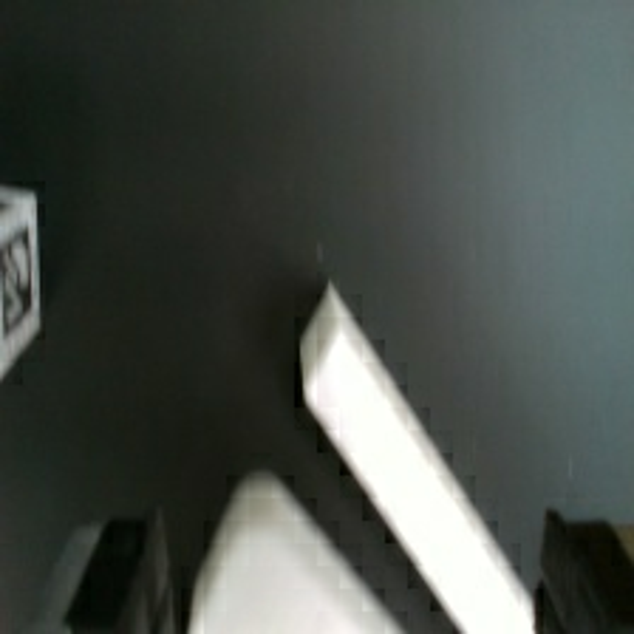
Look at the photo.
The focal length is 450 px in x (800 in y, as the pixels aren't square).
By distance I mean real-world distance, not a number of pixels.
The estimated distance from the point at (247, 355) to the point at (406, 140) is 8.6 centimetres.
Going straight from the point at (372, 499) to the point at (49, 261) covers 15.3 centimetres.
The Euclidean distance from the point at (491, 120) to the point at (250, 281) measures 10.9 centimetres.
